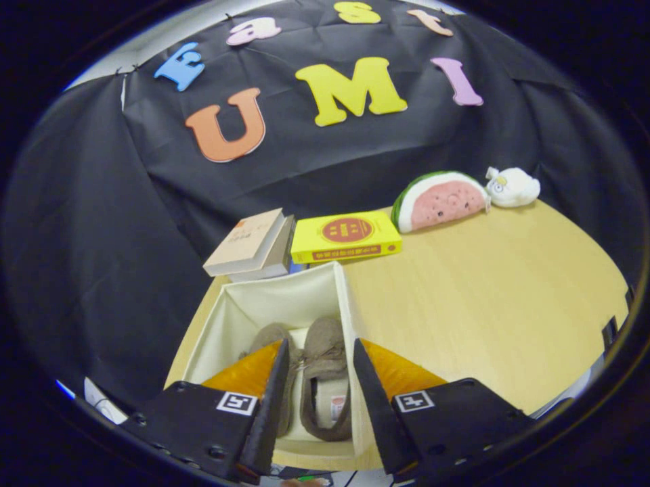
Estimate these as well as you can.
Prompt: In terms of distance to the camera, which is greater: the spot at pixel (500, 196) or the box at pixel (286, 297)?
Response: The spot at pixel (500, 196)

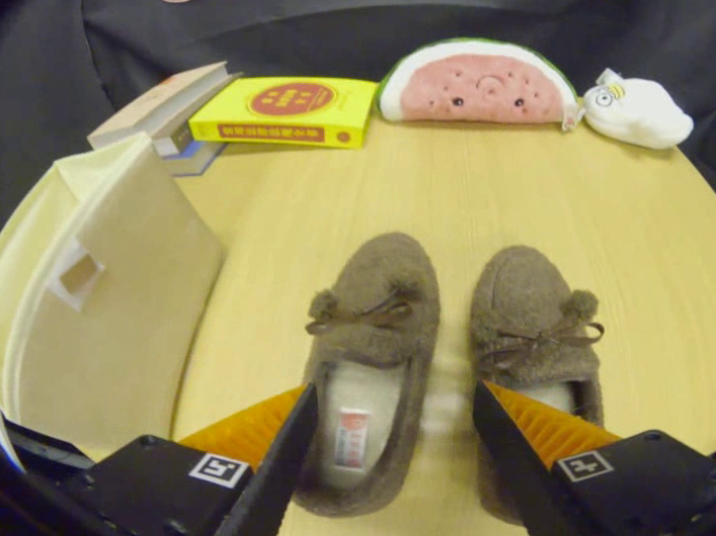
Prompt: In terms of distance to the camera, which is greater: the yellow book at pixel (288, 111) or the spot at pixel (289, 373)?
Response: The yellow book at pixel (288, 111)

